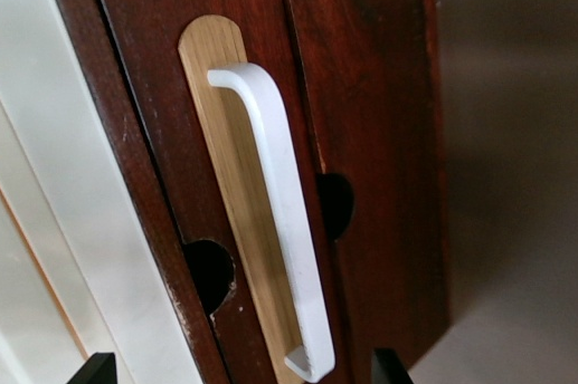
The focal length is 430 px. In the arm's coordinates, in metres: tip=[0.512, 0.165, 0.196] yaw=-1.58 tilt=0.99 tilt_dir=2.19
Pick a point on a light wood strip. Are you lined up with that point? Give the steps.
Light wood strip: at (231, 202)
Going straight down, the gripper lands at: (510, 149)
Offset right in the image ~ -0.051 m
Offset up in the image ~ 0.016 m, after correcting for the viewing angle (in raw pixels, the point is below the landing spot)
Image right, in the arm's axes = (cos(yaw), sin(yaw)) = (cos(-1.58), sin(-1.58)) = (-0.009, -1.000)
Image up, in the arm's axes = (-sin(yaw), cos(yaw)) = (1.000, -0.009)
Move = offset right * image right + offset up * image up = -0.051 * (-0.009, -1.000) + 0.016 * (1.000, -0.009) = (0.016, 0.051) m
Goal = tip + move = (0.512, 0.165) + (0.016, 0.051) = (0.528, 0.216) m
Length of the move = sqrt(0.016**2 + 0.051**2) = 0.053 m
Lined up (within 0.02 m)? 0.053 >= 0.02, so no
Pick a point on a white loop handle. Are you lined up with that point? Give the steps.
White loop handle: at (293, 226)
Going straight down, the gripper lands at: (510, 149)
Offset right in the image ~ -0.021 m
Offset up in the image ~ 0.016 m, after correcting for the viewing angle (in raw pixels, the point is below the landing spot)
Image right, in the arm's axes = (cos(yaw), sin(yaw)) = (cos(-1.58), sin(-1.58)) = (-0.009, -1.000)
Image up, in the arm's axes = (-sin(yaw), cos(yaw)) = (1.000, -0.009)
Move = offset right * image right + offset up * image up = -0.021 * (-0.009, -1.000) + 0.016 * (1.000, -0.009) = (0.016, 0.021) m
Goal = tip + move = (0.512, 0.165) + (0.016, 0.021) = (0.528, 0.186) m
Length of the move = sqrt(0.016**2 + 0.021**2) = 0.026 m
Lined up (within 0.02 m)? 0.026 >= 0.02, so no
